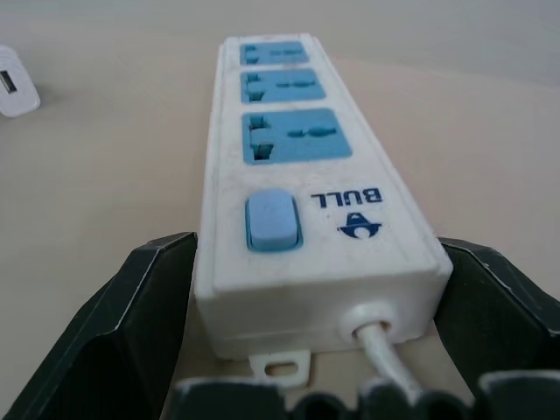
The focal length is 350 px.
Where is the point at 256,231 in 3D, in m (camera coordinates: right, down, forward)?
(-0.004, 0.005, 0.078)

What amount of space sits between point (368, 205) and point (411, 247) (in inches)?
0.62

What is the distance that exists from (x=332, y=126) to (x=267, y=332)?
0.07 metres

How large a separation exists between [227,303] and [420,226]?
0.161 ft

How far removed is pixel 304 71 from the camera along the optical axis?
15.4 centimetres

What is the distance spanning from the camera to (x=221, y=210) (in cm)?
8.9

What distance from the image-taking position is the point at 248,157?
0.347 feet

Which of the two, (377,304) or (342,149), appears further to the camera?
(342,149)

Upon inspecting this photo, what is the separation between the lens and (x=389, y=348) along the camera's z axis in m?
0.08

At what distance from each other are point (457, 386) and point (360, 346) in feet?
0.10

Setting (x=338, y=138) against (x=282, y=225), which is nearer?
(x=282, y=225)

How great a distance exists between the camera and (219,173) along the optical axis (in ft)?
0.33

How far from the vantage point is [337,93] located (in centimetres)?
13.8

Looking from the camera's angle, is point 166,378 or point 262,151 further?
point 262,151

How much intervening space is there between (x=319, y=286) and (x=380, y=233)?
2.0cm

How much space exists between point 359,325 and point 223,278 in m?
0.03

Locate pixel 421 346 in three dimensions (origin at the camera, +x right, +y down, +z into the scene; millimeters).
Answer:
(42, 39, 99)

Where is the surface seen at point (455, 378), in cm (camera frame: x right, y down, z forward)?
(4.9, 4.6, 9.4)

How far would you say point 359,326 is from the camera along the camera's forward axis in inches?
3.15

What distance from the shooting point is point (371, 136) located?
0.371ft

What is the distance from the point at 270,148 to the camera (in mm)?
111
